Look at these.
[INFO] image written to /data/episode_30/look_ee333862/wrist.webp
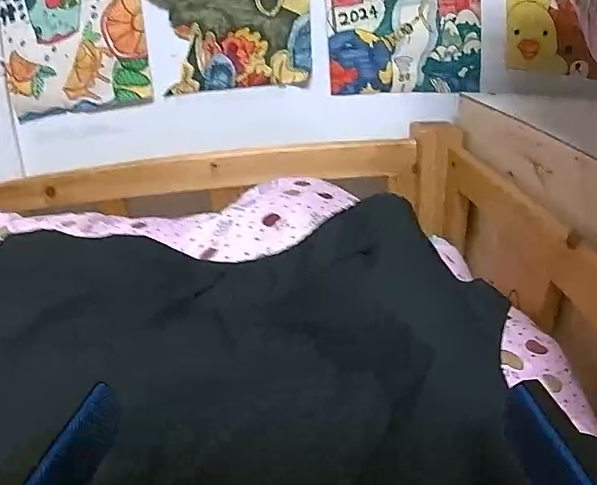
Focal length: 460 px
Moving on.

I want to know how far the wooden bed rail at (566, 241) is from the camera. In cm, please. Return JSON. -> {"estimate_cm": 38.1}
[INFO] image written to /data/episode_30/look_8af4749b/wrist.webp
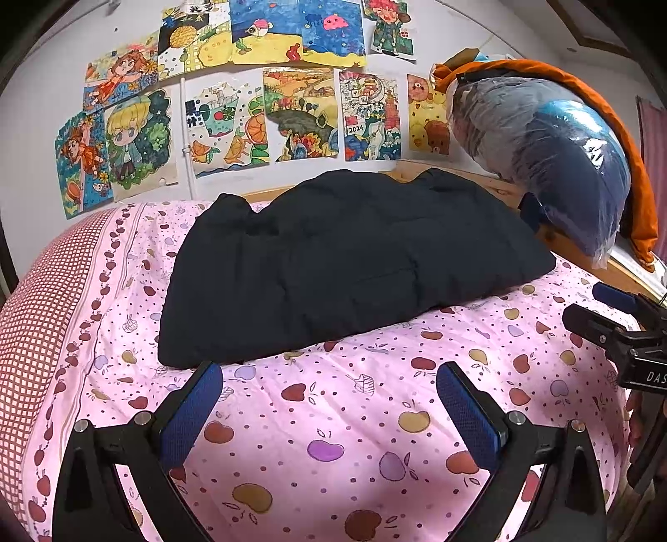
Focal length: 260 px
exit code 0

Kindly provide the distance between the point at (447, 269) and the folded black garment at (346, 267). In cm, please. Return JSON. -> {"estimate_cm": 10.5}
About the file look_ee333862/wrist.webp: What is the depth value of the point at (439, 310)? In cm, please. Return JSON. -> {"estimate_cm": 17.6}
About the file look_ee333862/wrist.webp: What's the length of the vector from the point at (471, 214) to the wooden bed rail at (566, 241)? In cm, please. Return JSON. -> {"estimate_cm": 25.7}
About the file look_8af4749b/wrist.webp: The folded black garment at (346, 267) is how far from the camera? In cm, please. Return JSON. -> {"estimate_cm": 23.1}
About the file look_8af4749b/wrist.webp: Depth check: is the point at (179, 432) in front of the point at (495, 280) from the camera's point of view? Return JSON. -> {"estimate": true}
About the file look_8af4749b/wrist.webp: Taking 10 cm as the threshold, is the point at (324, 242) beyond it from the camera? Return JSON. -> {"estimate": true}
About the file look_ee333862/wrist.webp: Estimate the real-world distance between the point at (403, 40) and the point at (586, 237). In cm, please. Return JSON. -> {"estimate_cm": 44.0}
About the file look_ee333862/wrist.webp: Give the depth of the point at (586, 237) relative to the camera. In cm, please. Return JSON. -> {"estimate_cm": 37.3}
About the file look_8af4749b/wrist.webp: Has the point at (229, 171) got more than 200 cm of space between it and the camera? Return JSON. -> {"estimate": false}
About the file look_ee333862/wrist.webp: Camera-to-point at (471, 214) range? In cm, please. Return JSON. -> {"estimate_cm": 63.5}
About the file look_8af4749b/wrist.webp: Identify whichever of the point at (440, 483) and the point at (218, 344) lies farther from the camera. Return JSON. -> {"estimate": "point at (218, 344)"}
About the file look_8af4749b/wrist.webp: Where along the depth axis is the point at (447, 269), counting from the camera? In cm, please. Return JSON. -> {"estimate_cm": 24.2}
